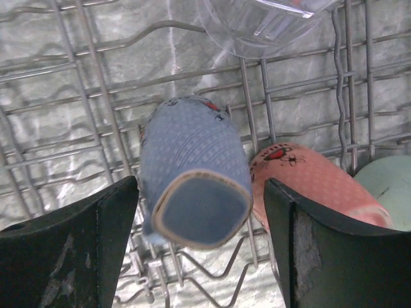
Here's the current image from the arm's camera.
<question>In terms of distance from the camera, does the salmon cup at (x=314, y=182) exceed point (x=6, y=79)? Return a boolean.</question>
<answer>False</answer>
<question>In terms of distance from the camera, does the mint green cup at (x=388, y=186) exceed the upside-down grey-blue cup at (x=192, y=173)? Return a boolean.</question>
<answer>True</answer>
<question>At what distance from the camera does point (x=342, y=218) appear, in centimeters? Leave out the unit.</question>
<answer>8.5</answer>
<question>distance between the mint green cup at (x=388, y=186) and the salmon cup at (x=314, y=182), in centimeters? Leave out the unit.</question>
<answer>8.8</answer>
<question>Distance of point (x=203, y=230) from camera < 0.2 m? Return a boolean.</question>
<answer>True</answer>
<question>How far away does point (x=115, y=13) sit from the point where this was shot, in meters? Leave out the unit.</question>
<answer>0.173</answer>
